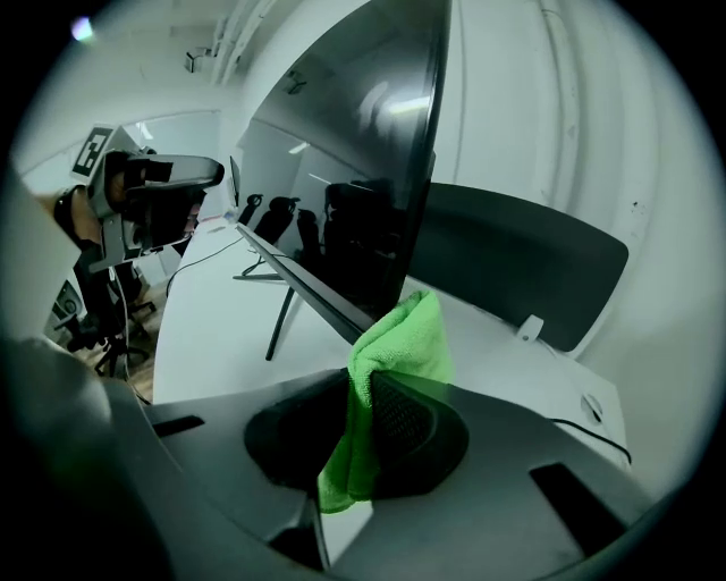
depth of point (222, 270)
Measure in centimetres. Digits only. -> 47.5
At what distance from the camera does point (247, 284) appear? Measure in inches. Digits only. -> 16.4
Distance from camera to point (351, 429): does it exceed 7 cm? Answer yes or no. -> yes
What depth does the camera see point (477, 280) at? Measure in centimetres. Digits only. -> 34.0
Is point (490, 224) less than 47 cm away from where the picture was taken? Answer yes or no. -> yes
